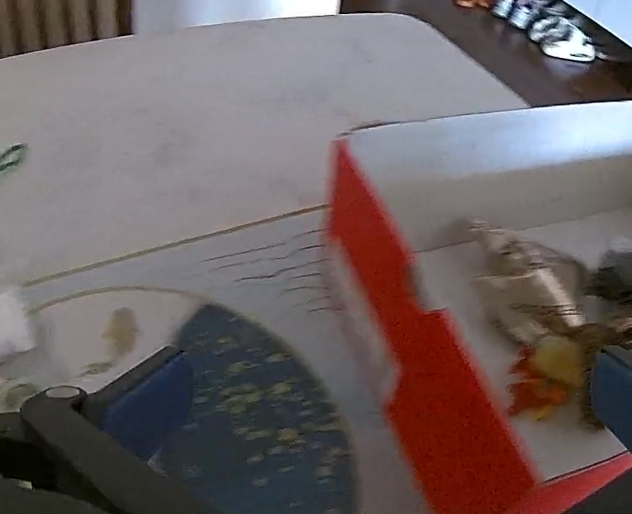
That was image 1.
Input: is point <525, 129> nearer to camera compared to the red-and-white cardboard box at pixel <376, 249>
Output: No
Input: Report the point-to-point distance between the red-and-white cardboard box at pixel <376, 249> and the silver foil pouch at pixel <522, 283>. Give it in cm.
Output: The estimated distance from the silver foil pouch at pixel <522, 283> to the red-and-white cardboard box at pixel <376, 249> is 10.8 cm.
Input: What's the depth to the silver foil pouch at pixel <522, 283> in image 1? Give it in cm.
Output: The camera's distance to the silver foil pouch at pixel <522, 283> in image 1 comes out to 35.5 cm.
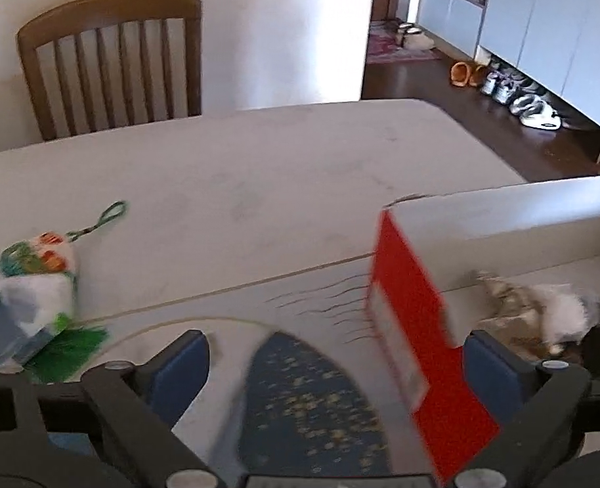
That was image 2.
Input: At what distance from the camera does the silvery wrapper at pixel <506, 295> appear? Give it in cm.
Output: In this image, the depth of the silvery wrapper at pixel <506, 295> is roughly 37.7 cm.
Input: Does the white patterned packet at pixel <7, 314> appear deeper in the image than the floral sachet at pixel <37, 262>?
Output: No
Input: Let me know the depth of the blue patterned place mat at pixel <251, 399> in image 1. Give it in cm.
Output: The picture puts the blue patterned place mat at pixel <251, 399> in image 1 at a depth of 34.0 cm.
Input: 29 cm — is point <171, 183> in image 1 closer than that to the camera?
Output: No
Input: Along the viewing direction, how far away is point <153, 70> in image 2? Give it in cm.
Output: The picture puts point <153, 70> in image 2 at a depth of 115.4 cm.
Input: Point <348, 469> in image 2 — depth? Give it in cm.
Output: The distance from the camera to point <348, 469> in image 2 is 30.8 cm.
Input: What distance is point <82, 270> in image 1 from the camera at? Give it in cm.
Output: Seen from the camera, point <82, 270> in image 1 lies at a depth of 38.9 cm.
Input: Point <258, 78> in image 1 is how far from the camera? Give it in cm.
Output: Looking through the camera, point <258, 78> in image 1 is about 55.9 cm away.
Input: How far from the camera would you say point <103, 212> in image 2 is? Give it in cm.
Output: Along the camera's viewing axis, point <103, 212> in image 2 is 48.3 cm out.
